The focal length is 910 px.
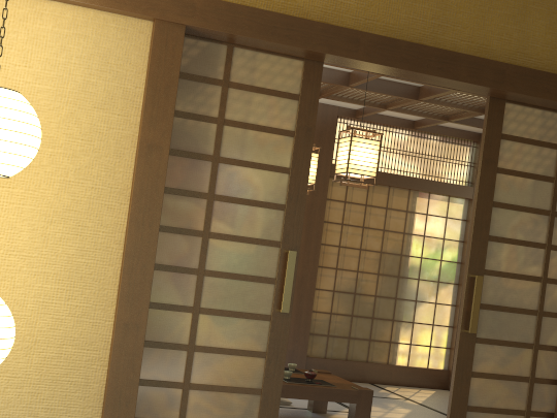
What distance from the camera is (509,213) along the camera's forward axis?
4844 mm

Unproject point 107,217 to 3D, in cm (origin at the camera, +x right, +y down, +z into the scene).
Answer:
(-76, 4, 406)

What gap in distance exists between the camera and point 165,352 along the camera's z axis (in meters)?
4.27

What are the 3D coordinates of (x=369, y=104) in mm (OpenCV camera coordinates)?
(925, -1053, 9317)

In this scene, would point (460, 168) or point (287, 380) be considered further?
point (460, 168)

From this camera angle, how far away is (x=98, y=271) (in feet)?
13.3

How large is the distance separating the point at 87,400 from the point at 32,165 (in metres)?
1.06

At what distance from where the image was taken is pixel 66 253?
13.1ft

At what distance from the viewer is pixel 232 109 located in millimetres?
4383

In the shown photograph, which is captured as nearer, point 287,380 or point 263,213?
point 263,213

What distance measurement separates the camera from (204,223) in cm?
433

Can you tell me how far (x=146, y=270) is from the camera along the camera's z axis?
4.06 metres

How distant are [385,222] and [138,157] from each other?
21.4 ft

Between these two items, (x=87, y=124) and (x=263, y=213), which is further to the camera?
(x=263, y=213)

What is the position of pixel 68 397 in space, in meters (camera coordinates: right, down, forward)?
(-0.92, 0.83, 4.00)

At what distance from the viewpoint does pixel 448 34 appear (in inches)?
181

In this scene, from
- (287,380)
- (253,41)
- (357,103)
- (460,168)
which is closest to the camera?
(253,41)

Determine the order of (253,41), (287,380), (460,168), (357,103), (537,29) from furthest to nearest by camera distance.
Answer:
(460,168) → (357,103) → (287,380) → (537,29) → (253,41)

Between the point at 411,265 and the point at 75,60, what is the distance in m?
6.95

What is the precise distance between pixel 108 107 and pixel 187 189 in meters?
0.53

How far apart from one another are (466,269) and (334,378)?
2.87 meters

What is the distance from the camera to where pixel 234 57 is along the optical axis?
14.4 feet

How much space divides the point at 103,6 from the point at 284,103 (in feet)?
3.21
